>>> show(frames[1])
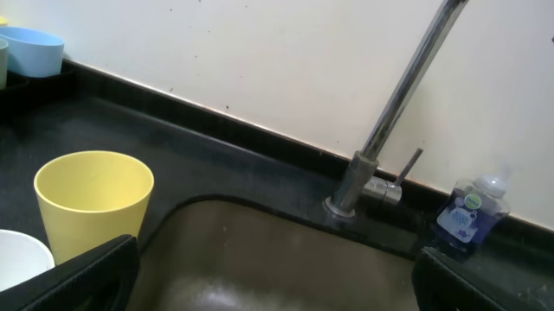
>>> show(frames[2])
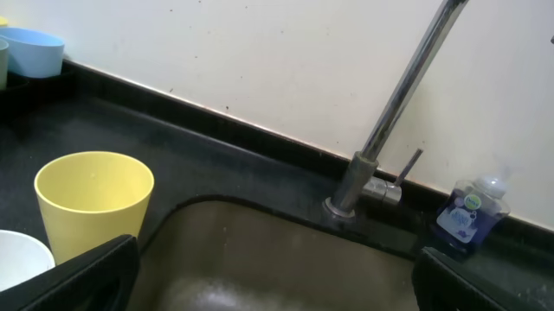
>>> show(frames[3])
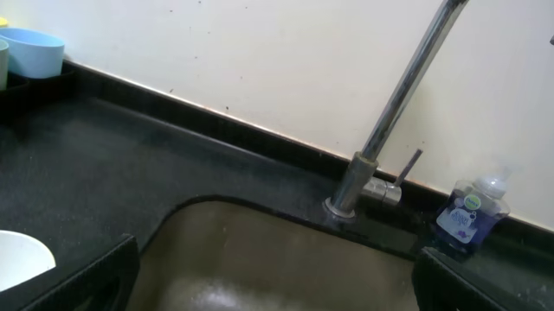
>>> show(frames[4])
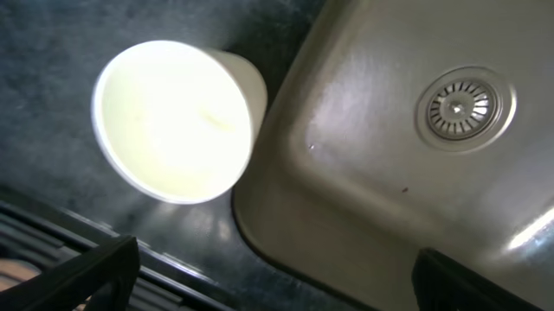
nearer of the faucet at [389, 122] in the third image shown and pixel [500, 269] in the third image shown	The faucet at [389, 122] in the third image shown
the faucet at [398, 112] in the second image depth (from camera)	14in
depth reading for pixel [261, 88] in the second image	19in
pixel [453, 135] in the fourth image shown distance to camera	8in
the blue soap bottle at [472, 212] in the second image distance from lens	17in
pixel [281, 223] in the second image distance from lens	15in
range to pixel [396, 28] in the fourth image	7in
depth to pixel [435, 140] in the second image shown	19in
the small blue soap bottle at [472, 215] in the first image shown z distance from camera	17in
